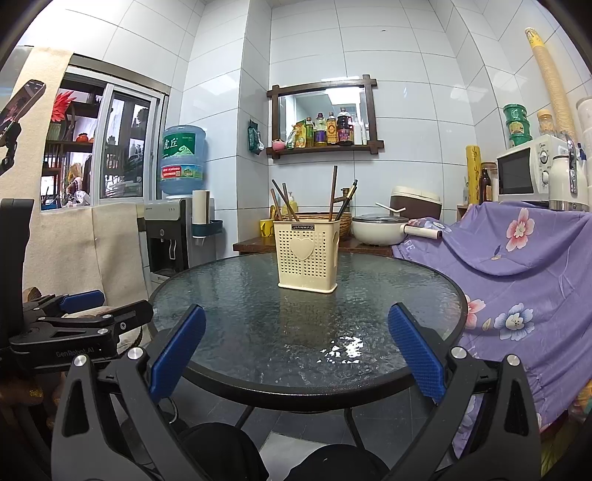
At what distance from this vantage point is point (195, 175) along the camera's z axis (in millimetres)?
1118

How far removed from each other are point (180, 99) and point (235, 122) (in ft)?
1.932

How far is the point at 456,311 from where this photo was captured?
1.101ft

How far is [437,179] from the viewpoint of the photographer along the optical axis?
47.82 inches

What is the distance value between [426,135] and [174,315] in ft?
5.192

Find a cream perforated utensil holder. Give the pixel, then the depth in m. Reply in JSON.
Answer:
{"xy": [306, 253], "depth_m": 0.493}

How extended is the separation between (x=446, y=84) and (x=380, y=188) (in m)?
0.974

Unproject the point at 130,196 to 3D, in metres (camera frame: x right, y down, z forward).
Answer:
(-0.974, -0.249, 1.062)

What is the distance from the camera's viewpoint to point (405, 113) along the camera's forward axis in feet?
3.961

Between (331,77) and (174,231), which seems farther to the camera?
(331,77)

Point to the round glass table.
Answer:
(407,296)

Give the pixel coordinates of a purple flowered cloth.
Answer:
(518, 259)

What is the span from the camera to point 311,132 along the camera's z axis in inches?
53.27

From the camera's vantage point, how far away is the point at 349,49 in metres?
1.225

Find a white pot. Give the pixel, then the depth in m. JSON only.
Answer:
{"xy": [377, 229], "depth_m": 0.956}

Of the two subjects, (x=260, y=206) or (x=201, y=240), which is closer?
(x=201, y=240)

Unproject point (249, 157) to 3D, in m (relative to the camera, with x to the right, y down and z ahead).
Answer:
(-0.282, -0.495, 1.308)

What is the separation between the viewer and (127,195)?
1.048 meters

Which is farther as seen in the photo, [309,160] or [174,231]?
[309,160]

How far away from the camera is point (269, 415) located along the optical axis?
0.796 metres

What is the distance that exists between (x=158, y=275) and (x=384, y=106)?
174.6 centimetres
